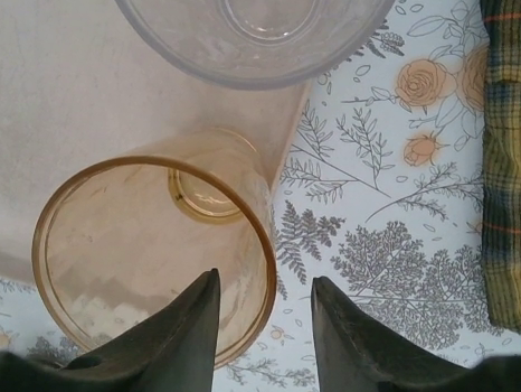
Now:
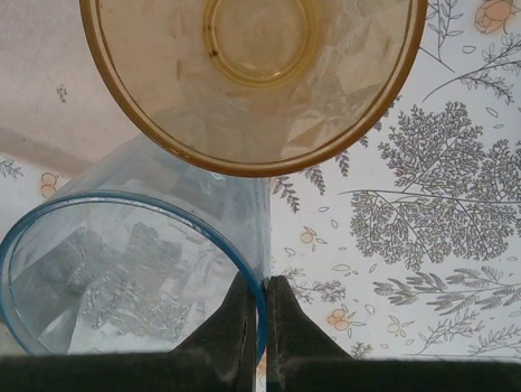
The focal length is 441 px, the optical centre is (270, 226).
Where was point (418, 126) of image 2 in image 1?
[364, 241]
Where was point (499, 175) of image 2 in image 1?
[442, 278]
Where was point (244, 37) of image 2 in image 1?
[204, 183]
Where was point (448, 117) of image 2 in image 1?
[390, 233]
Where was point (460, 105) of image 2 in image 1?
[399, 224]
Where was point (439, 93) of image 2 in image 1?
[380, 215]
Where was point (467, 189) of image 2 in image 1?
[415, 291]
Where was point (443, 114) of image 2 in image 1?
[385, 231]
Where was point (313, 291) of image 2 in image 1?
[286, 377]
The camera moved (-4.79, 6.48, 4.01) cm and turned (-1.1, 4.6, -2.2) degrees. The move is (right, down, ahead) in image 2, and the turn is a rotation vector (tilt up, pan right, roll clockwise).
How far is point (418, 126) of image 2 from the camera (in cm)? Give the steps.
Same point in image 1: (364, 241)
Lens distortion: small
With the camera's turn undone = (364, 241) rotated by (1.1, -4.6, 2.2) degrees = (327, 235)
Disparity in y = 235 - 126 = 109 px
Pixels from centre = 235 - 226 = 9 px
Depth = (focal length · move down - pixels from centre · move ahead) / disparity = (441 · 6.48 - 9 · 4.01) / 109 = (2857.68 - 36.09) / 109 = 2821.59 / 109 = 25.9 cm
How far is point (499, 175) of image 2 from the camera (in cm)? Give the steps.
Same point in image 1: (442, 278)
Lens distortion: small
With the camera's turn undone = (442, 278) rotated by (1.1, -4.6, 2.2) degrees = (400, 274)
Disparity in x = 400 - 499 = -99 px
Pixels from centre = 400 - 270 = 130 px
Depth = (focal length · move right - pixels from centre · move ahead) / disparity = (441 · (-4.79) - 130 · 4.01) / (-99) = (-2112.39 - 521.3) / (-99) = -2633.69 / (-99) = 26.6 cm
